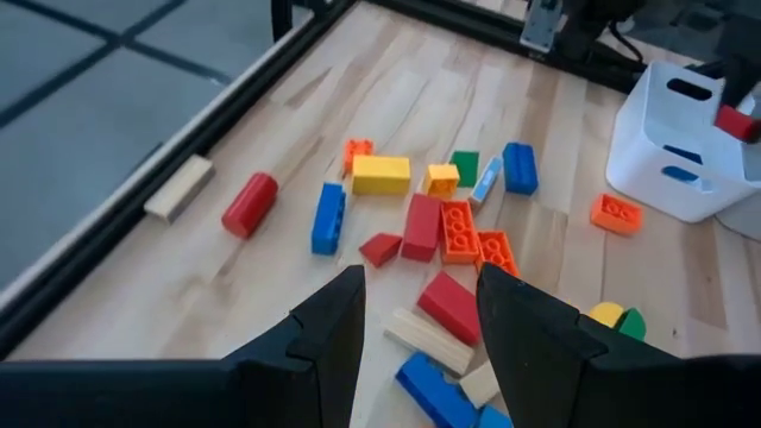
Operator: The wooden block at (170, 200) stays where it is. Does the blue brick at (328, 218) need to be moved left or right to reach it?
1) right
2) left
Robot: 2
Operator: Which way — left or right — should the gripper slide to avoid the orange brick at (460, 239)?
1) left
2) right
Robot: 1
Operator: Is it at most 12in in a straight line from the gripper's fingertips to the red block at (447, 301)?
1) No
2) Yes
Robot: 2
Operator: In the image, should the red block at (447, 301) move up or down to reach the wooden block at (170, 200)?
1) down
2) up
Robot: 2
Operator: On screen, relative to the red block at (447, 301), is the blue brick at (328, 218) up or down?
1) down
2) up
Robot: 2
